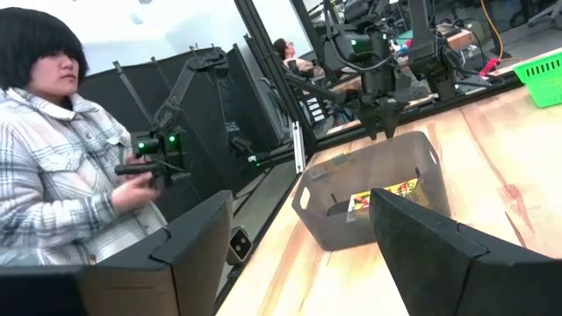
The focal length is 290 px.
Question: What distance is the box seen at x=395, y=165 from the robot's fingertips? Use cm. Roughly is fine.
Answer: about 37 cm

